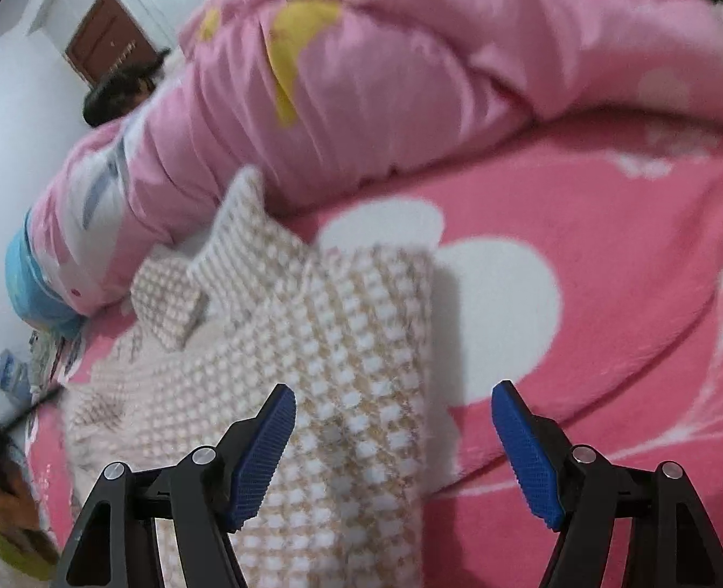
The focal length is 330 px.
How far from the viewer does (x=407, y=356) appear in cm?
15.2

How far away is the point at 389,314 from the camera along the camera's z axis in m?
0.166

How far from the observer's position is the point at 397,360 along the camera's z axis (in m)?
0.152

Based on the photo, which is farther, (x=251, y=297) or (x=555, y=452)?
(x=251, y=297)

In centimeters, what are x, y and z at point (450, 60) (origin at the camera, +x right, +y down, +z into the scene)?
(5.5, -15.7, 17.6)

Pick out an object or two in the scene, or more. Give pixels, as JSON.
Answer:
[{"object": "brown door", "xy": [104, 38]}, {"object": "bulky pink quilt", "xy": [411, 92]}, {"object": "pink bedsheet", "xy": [627, 286]}, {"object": "blue cloth", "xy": [34, 286]}]

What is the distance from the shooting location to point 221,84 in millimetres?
231

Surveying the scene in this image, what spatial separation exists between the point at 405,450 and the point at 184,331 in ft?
0.860

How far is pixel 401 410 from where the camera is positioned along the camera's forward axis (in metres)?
0.137

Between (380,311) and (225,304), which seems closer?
(380,311)

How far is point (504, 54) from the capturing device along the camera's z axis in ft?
0.502

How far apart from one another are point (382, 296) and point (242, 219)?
0.156 meters

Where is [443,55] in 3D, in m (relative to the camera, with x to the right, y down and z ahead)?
(0.050, -0.159, 0.174)

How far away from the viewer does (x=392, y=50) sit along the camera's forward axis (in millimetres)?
180

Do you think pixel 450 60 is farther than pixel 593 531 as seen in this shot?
Yes

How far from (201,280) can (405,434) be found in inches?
10.26

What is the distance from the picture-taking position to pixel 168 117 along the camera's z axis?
0.853ft

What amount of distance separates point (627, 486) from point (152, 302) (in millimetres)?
409
